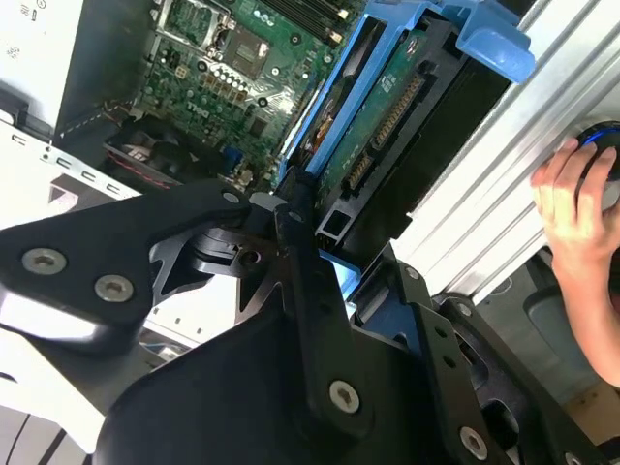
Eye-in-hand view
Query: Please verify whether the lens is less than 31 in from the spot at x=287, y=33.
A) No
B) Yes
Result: B
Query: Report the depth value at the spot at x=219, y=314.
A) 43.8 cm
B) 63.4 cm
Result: B
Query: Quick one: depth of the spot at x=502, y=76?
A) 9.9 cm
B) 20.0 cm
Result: A
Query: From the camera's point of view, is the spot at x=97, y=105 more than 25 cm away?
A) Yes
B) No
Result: A
